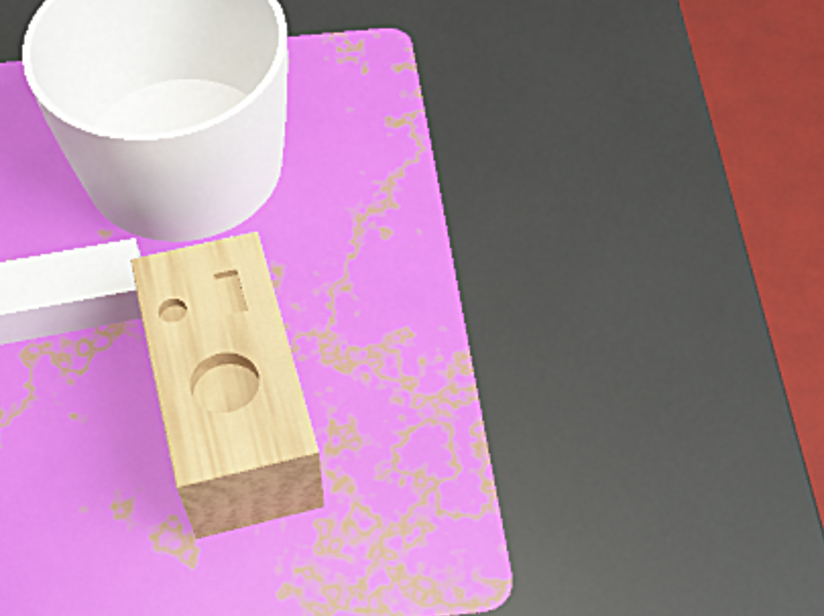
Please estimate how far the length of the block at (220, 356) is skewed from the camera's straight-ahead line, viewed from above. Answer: ~18 degrees
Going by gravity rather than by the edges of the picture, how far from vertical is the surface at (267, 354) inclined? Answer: ~90 degrees
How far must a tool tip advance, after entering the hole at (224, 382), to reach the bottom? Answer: ~8 millimeters
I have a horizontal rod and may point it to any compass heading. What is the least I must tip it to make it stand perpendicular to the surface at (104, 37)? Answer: ~6 degrees
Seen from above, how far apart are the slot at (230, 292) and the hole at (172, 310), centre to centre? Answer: ~21 millimeters
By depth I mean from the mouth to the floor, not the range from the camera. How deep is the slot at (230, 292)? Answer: ~4 millimeters
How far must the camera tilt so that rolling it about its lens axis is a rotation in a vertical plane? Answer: ~56 degrees
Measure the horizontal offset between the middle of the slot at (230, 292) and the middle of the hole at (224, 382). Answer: ~37 millimeters
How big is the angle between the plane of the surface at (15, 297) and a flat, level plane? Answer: ~0 degrees
